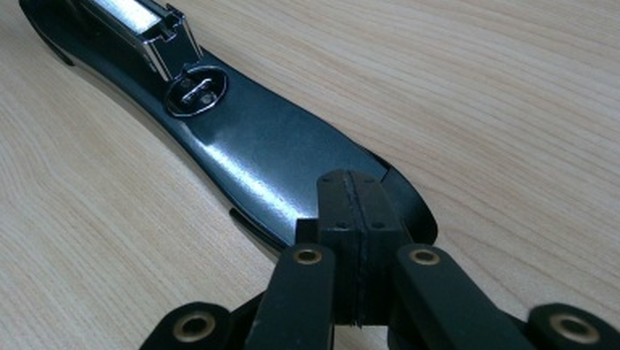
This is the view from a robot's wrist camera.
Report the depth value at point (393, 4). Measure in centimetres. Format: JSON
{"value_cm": 18.8}
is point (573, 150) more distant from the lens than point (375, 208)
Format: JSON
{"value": true}
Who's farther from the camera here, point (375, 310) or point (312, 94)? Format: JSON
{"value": "point (312, 94)"}
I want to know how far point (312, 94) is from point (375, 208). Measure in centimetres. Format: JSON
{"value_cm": 9.6}
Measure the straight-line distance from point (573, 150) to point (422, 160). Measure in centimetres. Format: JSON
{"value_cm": 5.9}
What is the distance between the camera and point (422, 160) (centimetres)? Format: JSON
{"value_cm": 14.0}
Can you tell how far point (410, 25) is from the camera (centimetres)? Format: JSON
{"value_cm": 17.9}
